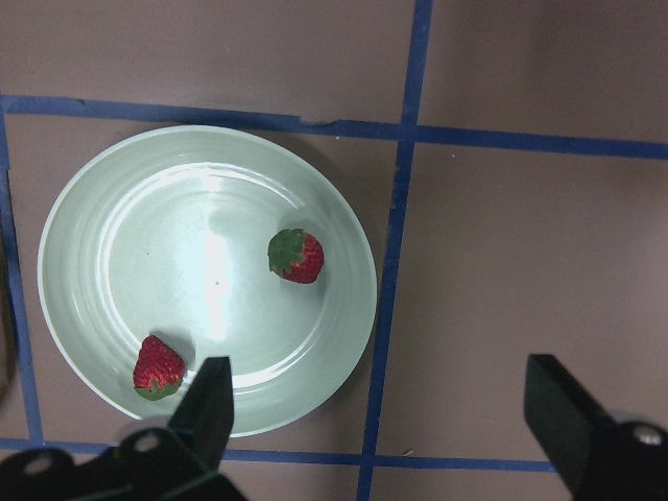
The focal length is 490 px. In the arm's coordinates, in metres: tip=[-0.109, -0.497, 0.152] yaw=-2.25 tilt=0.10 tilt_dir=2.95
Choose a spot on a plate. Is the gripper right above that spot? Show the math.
Plate: at (159, 232)
Going straight down, the gripper lands at: (355, 247)
Gap right in the image: about -0.118 m
Gap up in the image: about 0.010 m
Image right, in the arm's axes = (cos(yaw), sin(yaw)) = (cos(-2.25), sin(-2.25)) = (-0.628, -0.778)
Image up, in the arm's axes = (-sin(yaw), cos(yaw)) = (0.778, -0.628)
Move = gap right * image right + gap up * image up = -0.118 * (-0.628, -0.778) + 0.010 * (0.778, -0.628) = (0.082, 0.086) m
Goal = tip + move = (-0.109, -0.497) + (0.082, 0.086) = (-0.027, -0.411) m
Distance to move = sqrt(0.082^2 + 0.086^2) = 0.119 m
Lined up (within 0.02 m)? 0.119 >= 0.02, so no
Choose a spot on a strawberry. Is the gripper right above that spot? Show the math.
Strawberry: at (295, 253)
Going straight down, the gripper lands at: (355, 247)
Gap right in the image: about -0.035 m
Gap up in the image: about 0.002 m
Image right, in the arm's axes = (cos(yaw), sin(yaw)) = (cos(-2.25), sin(-2.25)) = (-0.628, -0.778)
Image up, in the arm's axes = (-sin(yaw), cos(yaw)) = (0.778, -0.628)
Move = gap right * image right + gap up * image up = -0.035 * (-0.628, -0.778) + 0.002 * (0.778, -0.628) = (0.024, 0.026) m
Goal = tip + move = (-0.109, -0.497) + (0.024, 0.026) = (-0.085, -0.471) m
Distance to move = sqrt(0.024^2 + 0.026^2) = 0.035 m
Lined up (within 0.02 m)? 0.035 >= 0.02, so no
